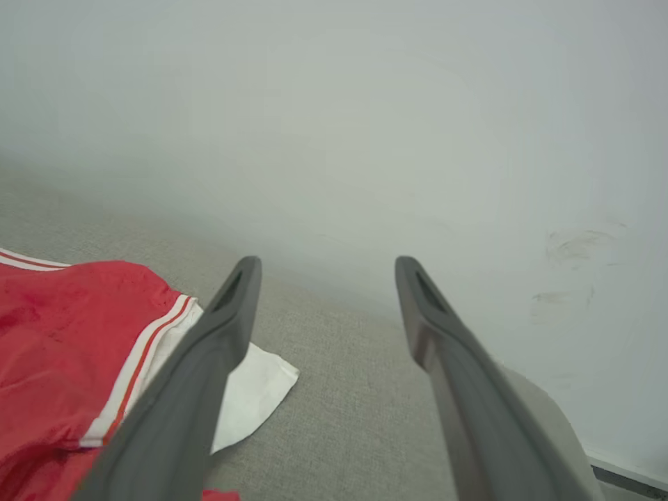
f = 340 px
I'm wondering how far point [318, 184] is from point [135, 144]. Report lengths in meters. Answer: approximately 0.314 m
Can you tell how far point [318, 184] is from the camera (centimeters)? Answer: approximately 51.2 cm
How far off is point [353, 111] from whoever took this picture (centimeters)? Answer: approximately 45.2 cm
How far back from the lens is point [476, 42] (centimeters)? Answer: approximately 38.8 cm
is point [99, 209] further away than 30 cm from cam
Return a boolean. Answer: true
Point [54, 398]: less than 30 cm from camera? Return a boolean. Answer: true
